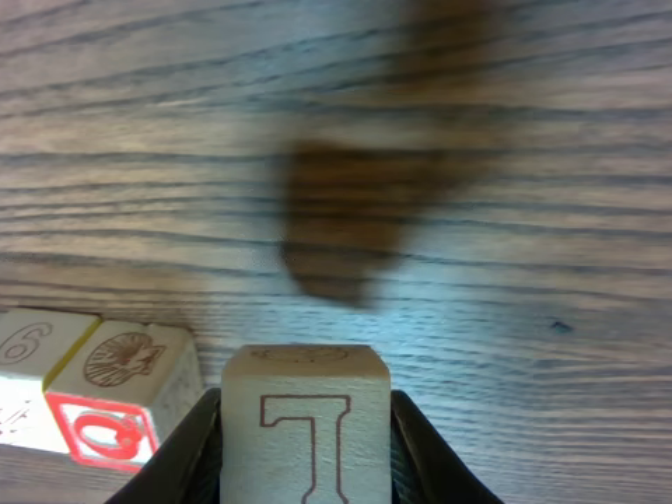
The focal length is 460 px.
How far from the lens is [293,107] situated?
9.6 centimetres

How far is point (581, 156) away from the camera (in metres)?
0.095

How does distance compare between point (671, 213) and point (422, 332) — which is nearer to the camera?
point (671, 213)

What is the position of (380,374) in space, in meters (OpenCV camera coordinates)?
(0.008, 0.022, 0.083)

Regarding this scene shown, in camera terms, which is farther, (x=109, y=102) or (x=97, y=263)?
(x=97, y=263)

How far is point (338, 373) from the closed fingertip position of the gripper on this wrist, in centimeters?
1.8

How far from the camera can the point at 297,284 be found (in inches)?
4.76

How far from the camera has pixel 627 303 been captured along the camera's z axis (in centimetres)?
11.2

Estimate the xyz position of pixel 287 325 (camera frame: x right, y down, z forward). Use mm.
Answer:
(-14, 21, 129)

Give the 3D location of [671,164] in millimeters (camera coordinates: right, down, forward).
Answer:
(67, -17, 94)

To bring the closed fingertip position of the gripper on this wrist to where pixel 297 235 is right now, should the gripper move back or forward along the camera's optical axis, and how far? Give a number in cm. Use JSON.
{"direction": "forward", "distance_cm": 1.8}

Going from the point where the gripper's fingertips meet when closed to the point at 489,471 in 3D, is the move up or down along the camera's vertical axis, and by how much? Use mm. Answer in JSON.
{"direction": "down", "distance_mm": 37}

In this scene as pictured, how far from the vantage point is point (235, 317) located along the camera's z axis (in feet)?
0.425

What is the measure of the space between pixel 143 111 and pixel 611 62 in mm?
96

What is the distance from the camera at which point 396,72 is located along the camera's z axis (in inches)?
3.58

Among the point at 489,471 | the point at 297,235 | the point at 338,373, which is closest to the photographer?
the point at 338,373

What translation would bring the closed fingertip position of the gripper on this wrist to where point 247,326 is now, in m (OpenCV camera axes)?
(-0.019, -0.013, 0.036)

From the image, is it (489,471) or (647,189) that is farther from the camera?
(489,471)

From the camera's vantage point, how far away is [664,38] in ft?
0.273

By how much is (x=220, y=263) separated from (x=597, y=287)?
0.306ft

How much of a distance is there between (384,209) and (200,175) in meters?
0.044

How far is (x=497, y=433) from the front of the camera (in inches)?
5.55

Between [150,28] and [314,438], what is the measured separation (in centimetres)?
8.7

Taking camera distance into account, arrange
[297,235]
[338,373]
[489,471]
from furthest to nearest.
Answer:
[489,471], [297,235], [338,373]

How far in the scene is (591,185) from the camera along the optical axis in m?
0.098

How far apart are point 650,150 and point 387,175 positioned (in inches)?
2.03
